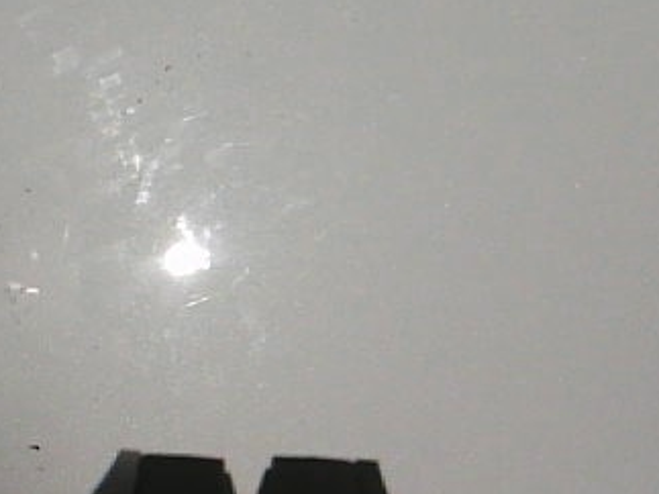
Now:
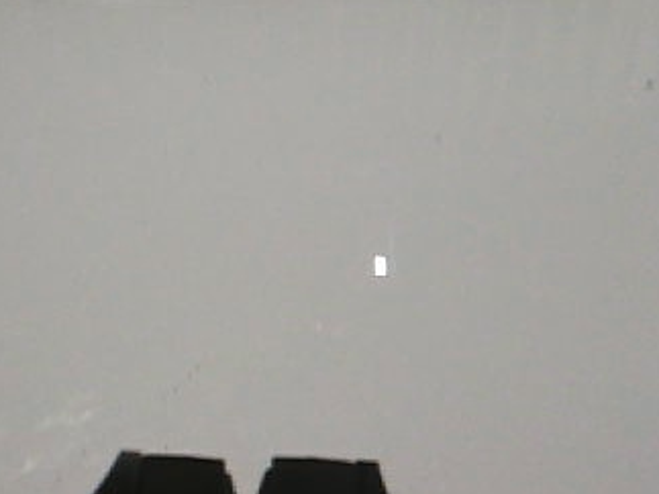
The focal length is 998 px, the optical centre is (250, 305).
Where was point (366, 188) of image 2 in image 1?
out of view
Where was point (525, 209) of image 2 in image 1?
out of view
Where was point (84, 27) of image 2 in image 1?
out of view
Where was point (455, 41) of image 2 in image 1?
out of view
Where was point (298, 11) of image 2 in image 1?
out of view
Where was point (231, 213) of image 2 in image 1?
out of view
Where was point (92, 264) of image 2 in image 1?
out of view
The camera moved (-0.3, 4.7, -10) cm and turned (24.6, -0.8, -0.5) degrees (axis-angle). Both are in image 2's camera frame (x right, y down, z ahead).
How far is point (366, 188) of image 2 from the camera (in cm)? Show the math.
In image 1: out of view, so can't triangulate
Estimated depth ≈ 59.5 cm
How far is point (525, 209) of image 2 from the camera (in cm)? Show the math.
In image 1: out of view, so can't triangulate
Estimated depth ≈ 57.4 cm
